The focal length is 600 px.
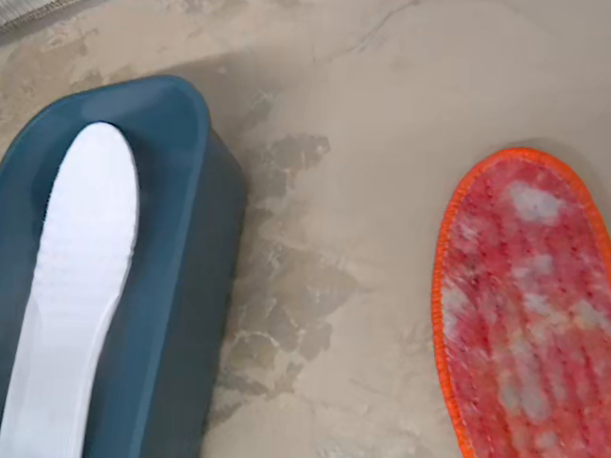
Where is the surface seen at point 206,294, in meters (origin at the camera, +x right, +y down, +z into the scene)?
(-0.054, 0.032, 0.309)

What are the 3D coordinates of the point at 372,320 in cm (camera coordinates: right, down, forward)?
(3.0, 4.3, 30.0)

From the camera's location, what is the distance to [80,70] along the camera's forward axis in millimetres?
494

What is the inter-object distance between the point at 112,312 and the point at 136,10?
26.0 centimetres

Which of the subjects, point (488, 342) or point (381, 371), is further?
point (381, 371)

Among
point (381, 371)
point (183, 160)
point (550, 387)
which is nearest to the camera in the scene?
point (550, 387)

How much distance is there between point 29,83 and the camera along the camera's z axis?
520 millimetres

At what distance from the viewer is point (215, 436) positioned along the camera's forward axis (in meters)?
0.308

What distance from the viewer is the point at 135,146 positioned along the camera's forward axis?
0.388 m

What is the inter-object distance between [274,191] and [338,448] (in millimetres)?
142

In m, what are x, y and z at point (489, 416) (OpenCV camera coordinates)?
(0.073, 0.072, 0.256)

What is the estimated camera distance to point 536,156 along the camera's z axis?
0.291 meters

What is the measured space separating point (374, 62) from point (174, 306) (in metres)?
0.182

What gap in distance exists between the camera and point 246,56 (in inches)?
16.25

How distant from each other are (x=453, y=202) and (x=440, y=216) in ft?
0.036

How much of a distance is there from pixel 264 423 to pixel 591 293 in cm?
15.7

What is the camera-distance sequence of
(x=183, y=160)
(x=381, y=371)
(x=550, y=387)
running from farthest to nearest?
(x=183, y=160) > (x=381, y=371) > (x=550, y=387)

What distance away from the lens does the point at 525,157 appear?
294mm

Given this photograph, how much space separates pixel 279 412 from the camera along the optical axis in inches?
11.79

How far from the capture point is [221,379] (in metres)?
0.320

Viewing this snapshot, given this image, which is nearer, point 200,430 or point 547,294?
point 547,294

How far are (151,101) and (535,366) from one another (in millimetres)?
247
